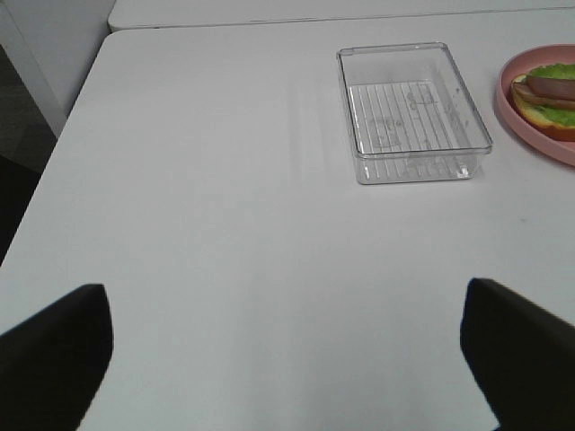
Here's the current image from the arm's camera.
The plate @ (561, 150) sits 17.7 in from the gripper's fingertips.
